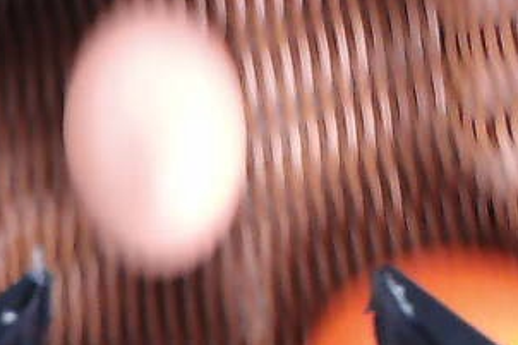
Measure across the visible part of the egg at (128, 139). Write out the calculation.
Real size ≈ 4.3 cm
Opposite edges: (64, 139), (246, 139)
Apparent size = 246 − 64 = 182 px
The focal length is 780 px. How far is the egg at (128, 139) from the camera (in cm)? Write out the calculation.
Distance = focal length × real size / apparent size = 780 × 4.3 / 182 = 18.4 cm
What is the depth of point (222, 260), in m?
0.213
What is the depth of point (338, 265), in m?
0.213
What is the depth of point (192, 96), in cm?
17.4
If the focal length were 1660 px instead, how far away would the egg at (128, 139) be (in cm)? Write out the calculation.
Distance = focal length × real size / apparent size = 1660 × 4.3 / 182 = 39.2 cm
